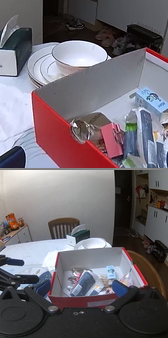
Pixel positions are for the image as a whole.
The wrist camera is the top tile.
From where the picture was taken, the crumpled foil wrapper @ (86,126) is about 34.5 centimeters away.
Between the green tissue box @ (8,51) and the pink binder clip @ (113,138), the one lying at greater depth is the green tissue box.
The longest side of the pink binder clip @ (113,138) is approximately 5.3 centimeters.
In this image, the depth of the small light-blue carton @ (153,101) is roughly 39.7 centimeters.
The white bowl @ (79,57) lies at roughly 48.4 centimeters from the camera.
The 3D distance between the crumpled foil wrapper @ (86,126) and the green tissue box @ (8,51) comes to 26.9 centimeters.
